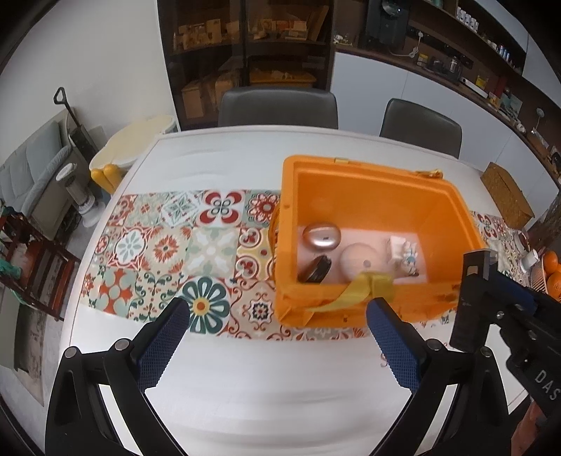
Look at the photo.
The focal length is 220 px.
Of the point at [194, 227] and the point at [395, 388], nearest the camera position is the point at [395, 388].
The 3D distance between the point at [238, 231] and the point at [300, 272] comes to 14 cm.
The point at [300, 272] appears at a camera distance of 33 cm.
The distance separating the point at [442, 320] and the point at [262, 357] is roughly 32 cm.
The camera is separated from the point at [442, 320] by 28 cm.
By my estimate, the point at [262, 357] is 27 cm from the camera.
From where the picture was taken, the point at [243, 82] is about 90 cm away.
The picture puts the point at [238, 231] at a depth of 38 cm.
